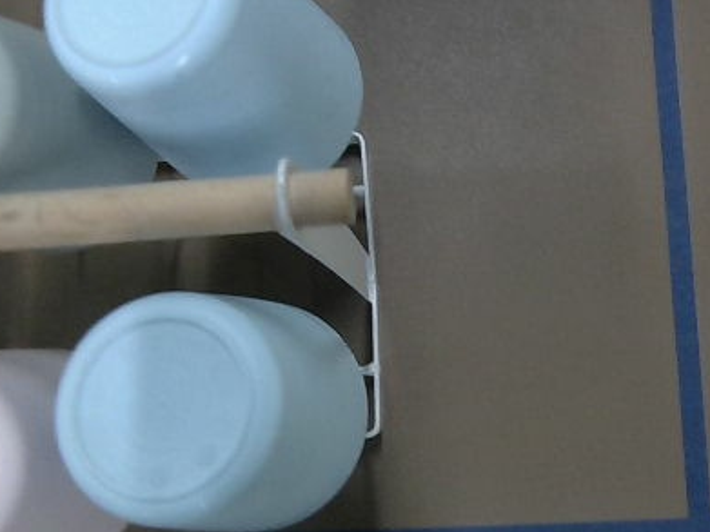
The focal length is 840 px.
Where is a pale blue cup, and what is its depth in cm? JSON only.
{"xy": [213, 409], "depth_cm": 20.4}
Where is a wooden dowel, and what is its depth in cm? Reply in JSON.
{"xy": [216, 206], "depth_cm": 20.2}
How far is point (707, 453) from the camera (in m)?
0.350
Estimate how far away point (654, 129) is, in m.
0.368
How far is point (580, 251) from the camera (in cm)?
36.1
